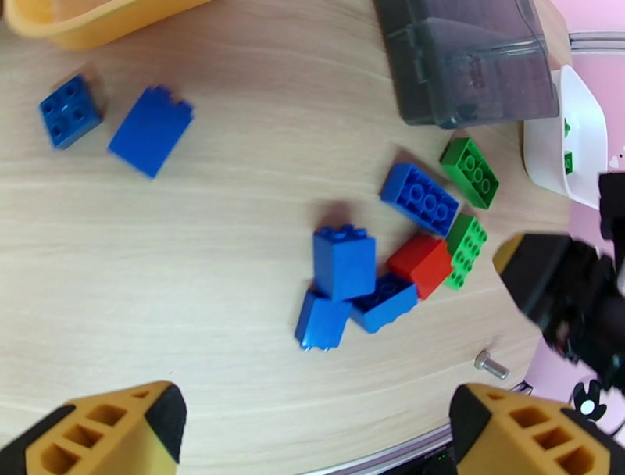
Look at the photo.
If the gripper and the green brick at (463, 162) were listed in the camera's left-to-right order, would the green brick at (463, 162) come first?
no
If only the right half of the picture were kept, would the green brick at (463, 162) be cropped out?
no
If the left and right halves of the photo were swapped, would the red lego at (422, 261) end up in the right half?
no
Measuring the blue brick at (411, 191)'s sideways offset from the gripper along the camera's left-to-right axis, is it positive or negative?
positive
